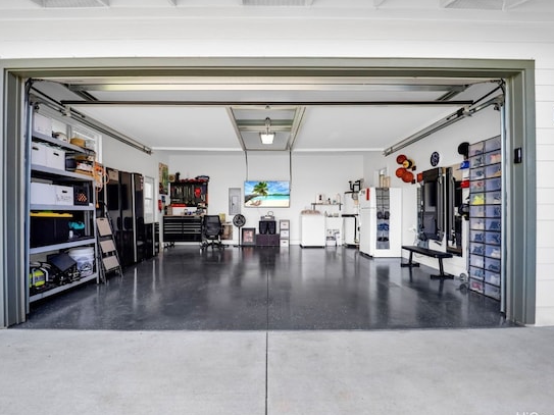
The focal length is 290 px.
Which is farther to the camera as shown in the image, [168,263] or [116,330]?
[168,263]

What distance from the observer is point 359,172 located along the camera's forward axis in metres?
9.52

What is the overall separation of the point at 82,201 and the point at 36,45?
2.15 m

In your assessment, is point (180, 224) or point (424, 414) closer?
point (424, 414)

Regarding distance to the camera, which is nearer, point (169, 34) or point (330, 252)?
point (169, 34)

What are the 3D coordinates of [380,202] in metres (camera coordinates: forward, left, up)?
(6.93, -2.44, 0.13)

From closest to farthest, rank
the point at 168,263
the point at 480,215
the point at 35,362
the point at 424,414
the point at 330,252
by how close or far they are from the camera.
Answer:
the point at 424,414
the point at 35,362
the point at 480,215
the point at 168,263
the point at 330,252

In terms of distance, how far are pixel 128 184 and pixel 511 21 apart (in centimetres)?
627

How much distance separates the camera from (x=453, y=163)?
4887 millimetres

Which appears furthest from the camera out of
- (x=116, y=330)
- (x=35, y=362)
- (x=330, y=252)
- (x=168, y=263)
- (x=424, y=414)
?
(x=330, y=252)

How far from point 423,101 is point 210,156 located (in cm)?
665

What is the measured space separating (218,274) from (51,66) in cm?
363

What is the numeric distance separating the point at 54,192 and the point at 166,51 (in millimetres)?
2376

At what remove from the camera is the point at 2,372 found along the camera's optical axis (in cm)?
198

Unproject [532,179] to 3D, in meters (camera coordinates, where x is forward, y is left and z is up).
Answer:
(2.79, -2.42, 0.26)

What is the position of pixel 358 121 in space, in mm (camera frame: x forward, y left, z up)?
(5234, -1464, 1542)

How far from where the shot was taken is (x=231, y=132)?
237 inches

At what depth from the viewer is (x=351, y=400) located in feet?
5.63

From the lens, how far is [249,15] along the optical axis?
270 centimetres

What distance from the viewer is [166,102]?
4219 mm

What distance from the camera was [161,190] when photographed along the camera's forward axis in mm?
8517

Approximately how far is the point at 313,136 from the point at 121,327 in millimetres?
5025

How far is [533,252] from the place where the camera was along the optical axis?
9.22 ft
